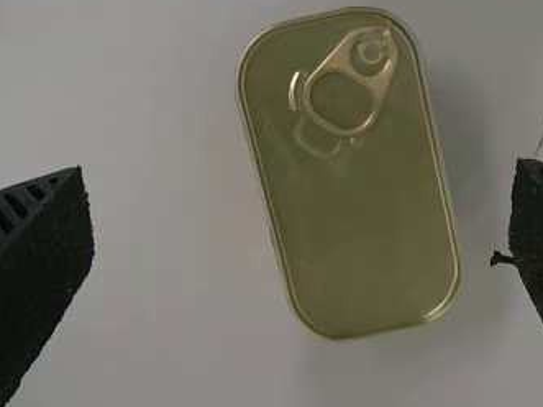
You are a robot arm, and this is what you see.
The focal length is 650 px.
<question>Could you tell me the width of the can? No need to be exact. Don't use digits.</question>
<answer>Two inches.</answer>
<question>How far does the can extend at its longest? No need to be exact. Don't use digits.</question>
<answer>Four inches.</answer>
